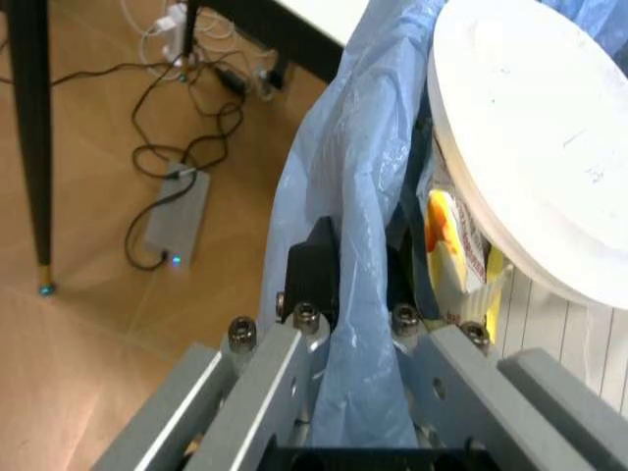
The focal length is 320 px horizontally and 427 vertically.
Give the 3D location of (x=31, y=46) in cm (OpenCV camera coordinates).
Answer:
(-38.7, -19.7, 44.0)

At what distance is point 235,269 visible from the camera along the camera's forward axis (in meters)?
1.019

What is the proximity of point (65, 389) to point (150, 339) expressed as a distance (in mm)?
190

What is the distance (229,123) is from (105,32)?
52.0 centimetres

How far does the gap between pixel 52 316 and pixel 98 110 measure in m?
0.546

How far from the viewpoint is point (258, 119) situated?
4.383 ft

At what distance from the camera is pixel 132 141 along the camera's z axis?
3.464 ft

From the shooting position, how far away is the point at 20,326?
73.9cm

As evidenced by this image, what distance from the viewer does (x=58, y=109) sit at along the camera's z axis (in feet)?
3.271

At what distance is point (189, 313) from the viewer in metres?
0.905

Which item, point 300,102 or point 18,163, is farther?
point 300,102

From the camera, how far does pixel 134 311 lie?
2.794ft

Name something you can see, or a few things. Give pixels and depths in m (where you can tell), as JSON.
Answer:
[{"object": "white paper plate", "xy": [531, 147]}, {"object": "floor", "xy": [167, 168], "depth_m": 1.029}, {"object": "yellow wrapper", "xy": [451, 245]}]

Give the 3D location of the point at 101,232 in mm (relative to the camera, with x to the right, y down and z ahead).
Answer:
(-594, -8, 898)

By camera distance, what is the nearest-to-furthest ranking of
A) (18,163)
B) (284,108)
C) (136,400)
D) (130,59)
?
(136,400) → (18,163) → (130,59) → (284,108)

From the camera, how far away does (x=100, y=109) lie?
1.056 m

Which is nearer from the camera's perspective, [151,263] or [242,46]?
[151,263]

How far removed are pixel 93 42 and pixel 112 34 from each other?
0.077 metres
